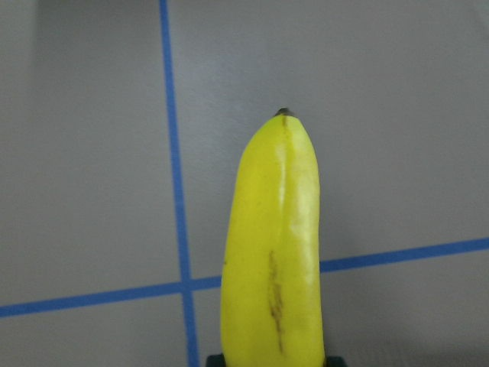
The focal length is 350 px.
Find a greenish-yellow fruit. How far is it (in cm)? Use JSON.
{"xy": [270, 293], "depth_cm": 13.1}
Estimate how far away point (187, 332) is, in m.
0.311
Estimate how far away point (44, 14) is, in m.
0.449
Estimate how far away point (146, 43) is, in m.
0.423
